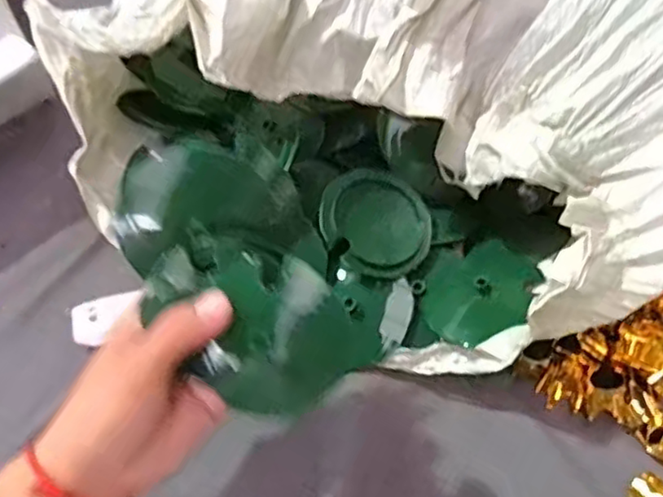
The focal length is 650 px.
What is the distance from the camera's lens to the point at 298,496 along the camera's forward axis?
0.380 meters

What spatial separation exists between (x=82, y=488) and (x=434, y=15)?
32.2 cm

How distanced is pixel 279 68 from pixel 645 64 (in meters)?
0.223

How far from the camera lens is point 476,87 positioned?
42.7cm

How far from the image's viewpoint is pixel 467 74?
16.73 inches

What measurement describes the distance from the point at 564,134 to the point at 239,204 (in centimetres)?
19.5

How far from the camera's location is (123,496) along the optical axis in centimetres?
31.7

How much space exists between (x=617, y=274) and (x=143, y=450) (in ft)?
0.876

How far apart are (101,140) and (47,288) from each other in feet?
0.358

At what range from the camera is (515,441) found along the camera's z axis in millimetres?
384

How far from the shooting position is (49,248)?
1.581ft

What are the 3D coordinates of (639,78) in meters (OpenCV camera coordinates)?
(0.174, -0.094, 0.366)

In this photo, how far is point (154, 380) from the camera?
0.304 metres

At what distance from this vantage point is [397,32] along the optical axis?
0.394 m

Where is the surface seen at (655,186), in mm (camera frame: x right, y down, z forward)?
(180, -33, 354)

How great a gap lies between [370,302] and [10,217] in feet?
0.912

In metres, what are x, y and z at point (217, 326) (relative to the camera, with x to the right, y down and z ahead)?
(-0.051, 0.037, 0.300)

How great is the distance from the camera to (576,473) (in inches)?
14.69

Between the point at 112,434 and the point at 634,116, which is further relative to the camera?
the point at 634,116

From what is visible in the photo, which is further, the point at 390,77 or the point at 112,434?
the point at 390,77
